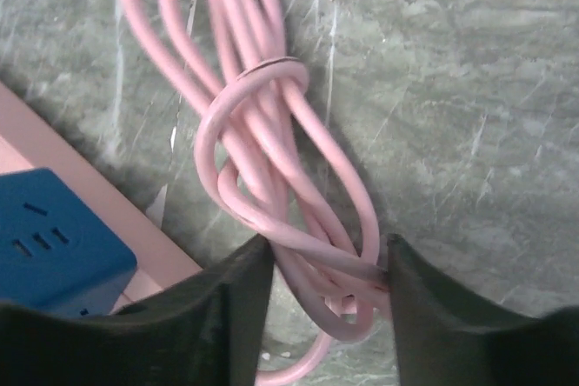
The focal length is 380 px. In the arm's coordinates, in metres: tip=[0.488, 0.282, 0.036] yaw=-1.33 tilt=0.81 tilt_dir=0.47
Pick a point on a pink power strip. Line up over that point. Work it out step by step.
Pink power strip: pixel (16, 143)
Where the gripper would land: (330, 241)
Error right in the image ~ -0.140 m
Error up in the image ~ 0.038 m
Image right, in the arm's axes = (cos(yaw), sin(yaw)) = (cos(-1.33), sin(-1.33)) = (0.238, -0.971)
Image up, in the arm's axes = (-sin(yaw), cos(yaw)) = (0.971, 0.238)
Move = error right * image right + error up * image up = -0.140 * (0.238, -0.971) + 0.038 * (0.971, 0.238) = (0.004, 0.145) m
New position = tip + move = (0.488, 0.282) + (0.004, 0.145) = (0.492, 0.427) m
Length of the move = sqrt(0.004**2 + 0.145**2) = 0.145 m
Already lined up (within 0.02 m)? 0.145 >= 0.02, so no
